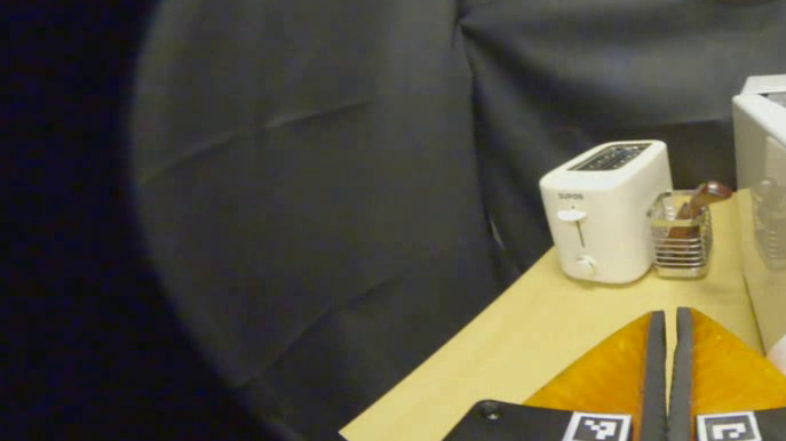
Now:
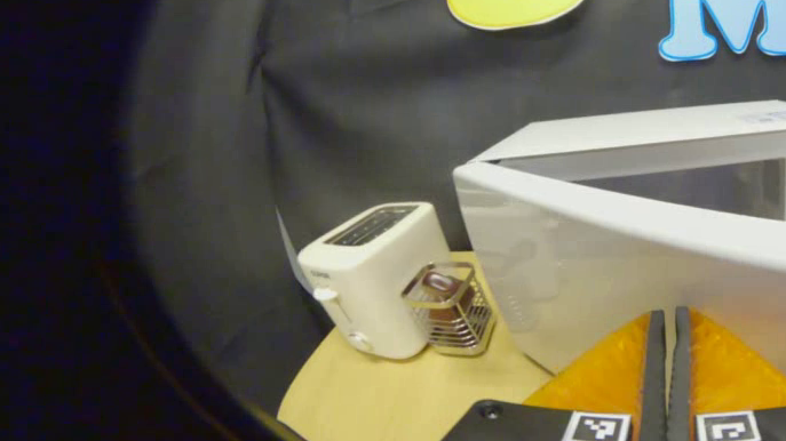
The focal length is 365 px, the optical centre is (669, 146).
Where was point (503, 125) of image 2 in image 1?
[719, 81]
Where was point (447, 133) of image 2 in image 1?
[665, 86]
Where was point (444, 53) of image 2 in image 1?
[661, 16]
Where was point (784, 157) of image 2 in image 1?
out of view
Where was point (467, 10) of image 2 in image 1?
out of view
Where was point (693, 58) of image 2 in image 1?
out of view
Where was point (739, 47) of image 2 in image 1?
out of view
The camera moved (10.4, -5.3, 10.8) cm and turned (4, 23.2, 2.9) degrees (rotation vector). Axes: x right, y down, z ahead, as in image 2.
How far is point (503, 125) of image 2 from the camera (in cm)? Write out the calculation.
In image 1: (719, 81)
Lens distortion: too large to triangulate
Estimated depth ≈ 63.2 cm
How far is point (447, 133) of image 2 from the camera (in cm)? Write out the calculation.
In image 1: (665, 86)
Lens distortion: too large to triangulate
Estimated depth ≈ 60.4 cm
